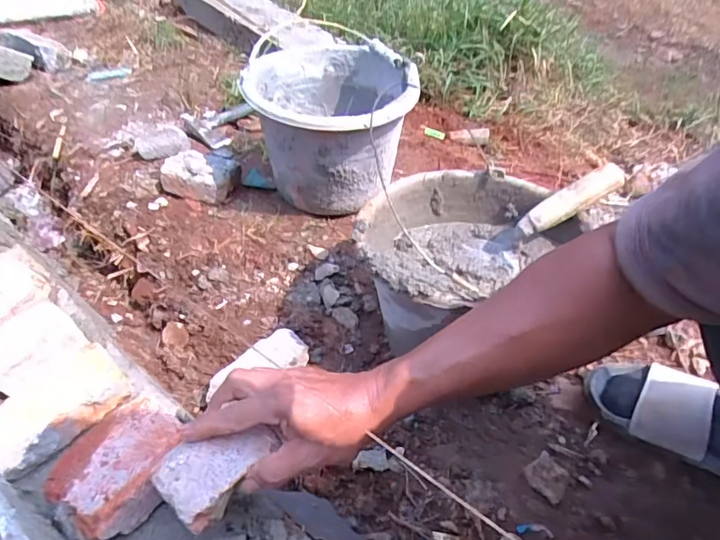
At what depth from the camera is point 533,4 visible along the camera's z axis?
117.4 centimetres

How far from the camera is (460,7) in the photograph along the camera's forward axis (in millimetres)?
1235

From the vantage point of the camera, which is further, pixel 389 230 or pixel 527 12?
pixel 527 12

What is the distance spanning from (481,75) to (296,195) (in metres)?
0.614

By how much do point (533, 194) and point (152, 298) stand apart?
560 mm

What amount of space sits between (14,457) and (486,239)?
0.553 m

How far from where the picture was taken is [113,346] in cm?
57.0

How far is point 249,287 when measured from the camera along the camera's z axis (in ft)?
2.412

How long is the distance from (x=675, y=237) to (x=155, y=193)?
2.535ft

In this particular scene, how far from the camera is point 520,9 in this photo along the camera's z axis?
45.20 inches

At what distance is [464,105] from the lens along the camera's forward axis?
1.160 m

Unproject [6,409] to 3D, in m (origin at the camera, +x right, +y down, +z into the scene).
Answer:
(-0.336, 0.133, 0.475)

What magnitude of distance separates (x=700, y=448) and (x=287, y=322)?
521 mm

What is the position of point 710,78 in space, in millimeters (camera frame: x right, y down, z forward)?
(952, -521, 1358)

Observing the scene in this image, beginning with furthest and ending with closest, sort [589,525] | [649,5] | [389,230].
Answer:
[649,5]
[389,230]
[589,525]

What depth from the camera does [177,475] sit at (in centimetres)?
35.7

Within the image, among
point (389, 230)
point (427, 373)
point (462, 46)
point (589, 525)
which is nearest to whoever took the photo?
point (427, 373)

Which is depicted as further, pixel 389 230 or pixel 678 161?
pixel 678 161

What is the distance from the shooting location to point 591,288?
0.317 m

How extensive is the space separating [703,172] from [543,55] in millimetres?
1051

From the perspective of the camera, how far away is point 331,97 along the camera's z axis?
2.850 feet

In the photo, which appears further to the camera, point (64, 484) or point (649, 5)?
point (649, 5)

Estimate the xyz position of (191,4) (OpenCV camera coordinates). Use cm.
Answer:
(-49.2, -77.6, 145.9)
